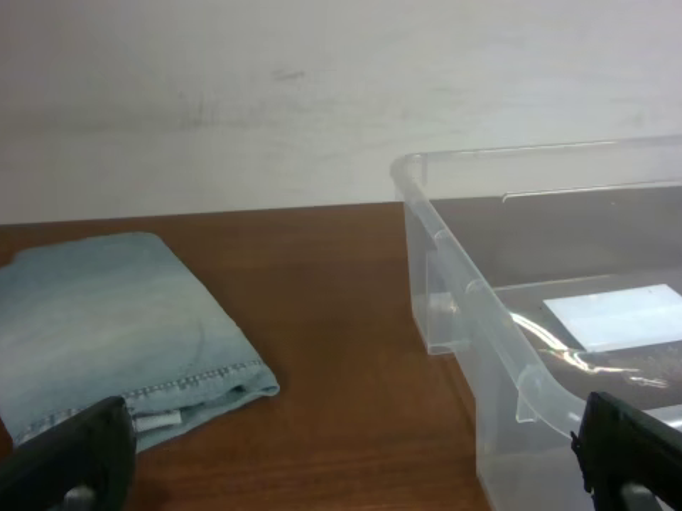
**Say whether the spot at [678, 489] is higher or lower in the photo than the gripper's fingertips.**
Lower

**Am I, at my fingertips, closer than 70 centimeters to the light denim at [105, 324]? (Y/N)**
Y

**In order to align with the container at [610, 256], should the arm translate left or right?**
Right!

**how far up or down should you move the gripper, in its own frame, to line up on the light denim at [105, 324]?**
Down 12.3 centimeters

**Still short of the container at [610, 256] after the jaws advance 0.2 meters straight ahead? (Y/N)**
Y

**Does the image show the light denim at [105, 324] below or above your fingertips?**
Above

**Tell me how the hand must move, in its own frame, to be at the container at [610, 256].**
Right 23.5 centimeters, then down 11.8 centimeters, then forward 32.0 centimeters

